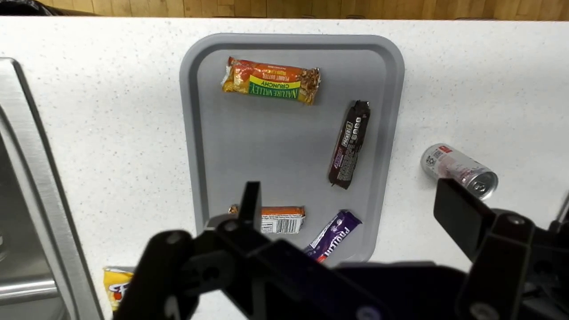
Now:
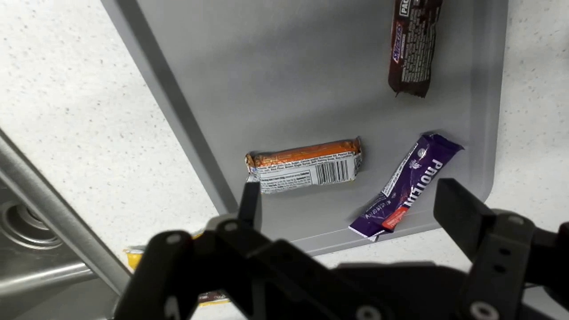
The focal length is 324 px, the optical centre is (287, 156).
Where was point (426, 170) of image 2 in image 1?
[340, 233]
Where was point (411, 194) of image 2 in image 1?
[330, 248]
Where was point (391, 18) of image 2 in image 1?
[336, 144]
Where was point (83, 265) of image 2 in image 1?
[53, 279]
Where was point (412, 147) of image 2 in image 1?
[334, 218]
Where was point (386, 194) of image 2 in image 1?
[313, 247]
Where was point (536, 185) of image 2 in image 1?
[397, 252]
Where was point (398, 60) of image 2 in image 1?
[337, 167]
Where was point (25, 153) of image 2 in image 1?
[61, 176]
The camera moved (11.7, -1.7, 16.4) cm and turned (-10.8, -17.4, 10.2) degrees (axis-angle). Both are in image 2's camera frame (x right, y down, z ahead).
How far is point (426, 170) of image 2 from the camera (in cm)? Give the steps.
Same point in image 1: (340, 233)
Lens distortion: small
With the camera's turn undone = (340, 233) rotated by (10.8, 17.4, -10.2) degrees = (456, 155)
Shift in x = 456 - 426 = 30 px
Pixels from centre = 456 - 287 = 169 px
Depth = (focal length * move right - pixels from centre * move ahead) / shift = (324 * 11.7 - 169 * 16.4) / 30 = (3790.8 - 2771.6) / 30 = 1019.2 / 30 = 34.0 cm
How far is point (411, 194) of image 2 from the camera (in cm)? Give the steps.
Same point in image 1: (330, 248)
Lens distortion: small
With the camera's turn undone = (330, 248) rotated by (10.8, 17.4, -10.2) degrees = (446, 172)
Shift in x = 446 - 411 = 35 px
Pixels from centre = 446 - 287 = 159 px
Depth = (focal length * move right - pixels from centre * move ahead) / shift = (324 * 11.7 - 159 * 16.4) / 35 = (3790.8 - 2607.6) / 35 = 1183.2 / 35 = 33.8 cm
